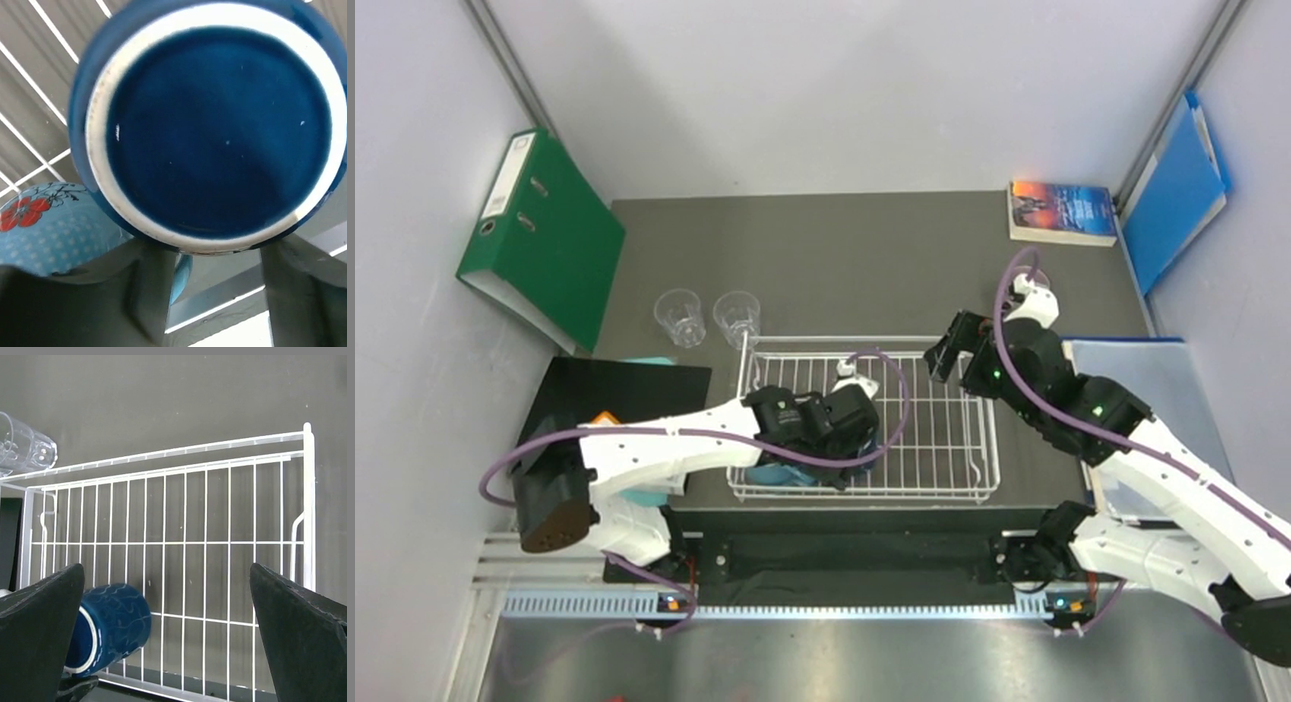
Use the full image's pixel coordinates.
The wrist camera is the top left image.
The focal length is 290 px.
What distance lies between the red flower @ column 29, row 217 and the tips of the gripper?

8.9 centimetres

